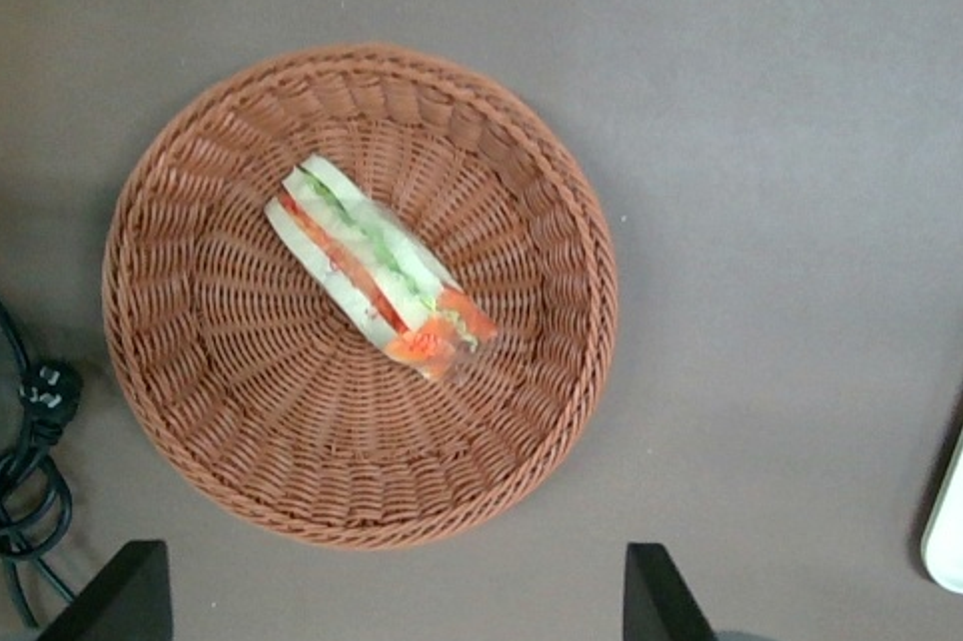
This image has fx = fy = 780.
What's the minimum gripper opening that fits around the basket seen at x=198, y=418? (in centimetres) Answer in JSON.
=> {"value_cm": 29.2}
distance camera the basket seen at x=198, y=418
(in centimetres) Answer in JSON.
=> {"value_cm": 47.5}
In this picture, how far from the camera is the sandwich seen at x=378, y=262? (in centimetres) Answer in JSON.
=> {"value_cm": 38.7}
